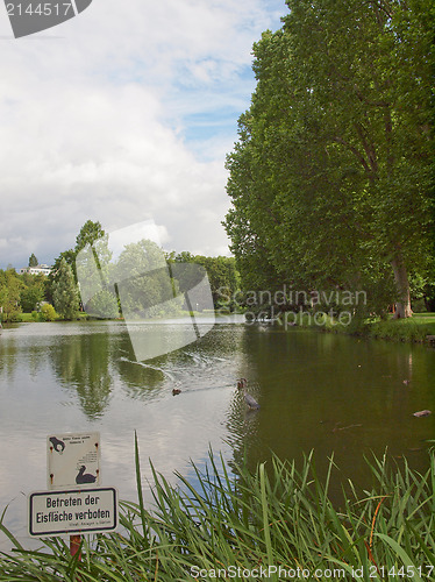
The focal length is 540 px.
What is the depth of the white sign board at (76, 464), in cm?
283.6
